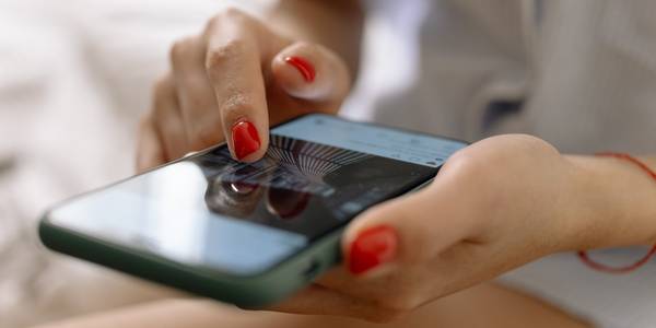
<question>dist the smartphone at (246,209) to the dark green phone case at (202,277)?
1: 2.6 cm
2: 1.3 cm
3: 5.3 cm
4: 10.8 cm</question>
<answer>3: 5.3 cm</answer>
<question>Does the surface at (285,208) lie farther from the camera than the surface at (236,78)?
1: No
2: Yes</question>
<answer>1: No</answer>
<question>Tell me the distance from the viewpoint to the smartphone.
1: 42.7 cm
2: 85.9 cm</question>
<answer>1: 42.7 cm</answer>
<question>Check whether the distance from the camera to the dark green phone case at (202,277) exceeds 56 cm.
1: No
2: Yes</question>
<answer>1: No</answer>
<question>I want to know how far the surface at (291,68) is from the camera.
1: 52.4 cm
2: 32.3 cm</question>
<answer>1: 52.4 cm</answer>
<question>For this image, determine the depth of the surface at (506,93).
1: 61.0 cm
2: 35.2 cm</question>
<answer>1: 61.0 cm</answer>
